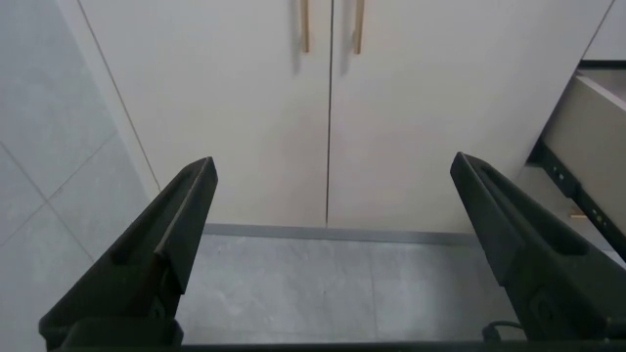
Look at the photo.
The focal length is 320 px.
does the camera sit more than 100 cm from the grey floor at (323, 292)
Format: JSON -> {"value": false}
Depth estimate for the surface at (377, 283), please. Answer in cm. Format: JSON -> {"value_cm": 82.6}
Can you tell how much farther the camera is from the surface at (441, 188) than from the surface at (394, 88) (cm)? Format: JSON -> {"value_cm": 14.7}
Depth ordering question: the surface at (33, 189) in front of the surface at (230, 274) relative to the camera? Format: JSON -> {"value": true}
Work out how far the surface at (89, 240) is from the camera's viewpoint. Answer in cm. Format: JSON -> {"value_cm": 59.8}
